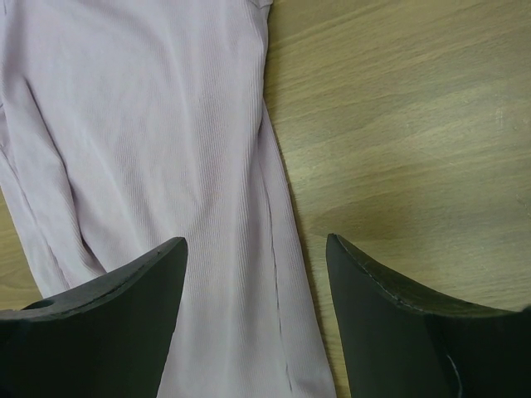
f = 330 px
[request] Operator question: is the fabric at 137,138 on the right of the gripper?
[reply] no
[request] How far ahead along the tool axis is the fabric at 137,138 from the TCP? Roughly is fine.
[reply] The fabric at 137,138: 5 inches.
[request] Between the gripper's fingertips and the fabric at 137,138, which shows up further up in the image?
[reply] The fabric at 137,138 is further up in the image.
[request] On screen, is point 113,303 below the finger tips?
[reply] Yes.
